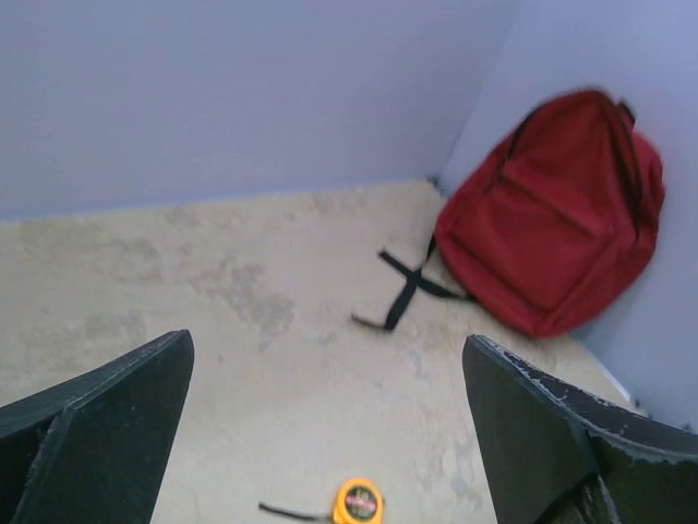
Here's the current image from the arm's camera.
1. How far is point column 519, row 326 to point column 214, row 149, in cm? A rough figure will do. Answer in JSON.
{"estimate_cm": 62}
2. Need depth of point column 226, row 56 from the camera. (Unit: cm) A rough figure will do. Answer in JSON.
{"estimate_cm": 71}
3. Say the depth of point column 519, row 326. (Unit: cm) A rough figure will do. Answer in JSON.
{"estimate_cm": 83}
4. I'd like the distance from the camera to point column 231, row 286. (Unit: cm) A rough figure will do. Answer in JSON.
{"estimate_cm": 74}
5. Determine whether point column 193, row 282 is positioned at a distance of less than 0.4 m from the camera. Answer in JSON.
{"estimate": false}
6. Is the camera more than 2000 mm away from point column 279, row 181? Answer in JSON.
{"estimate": false}
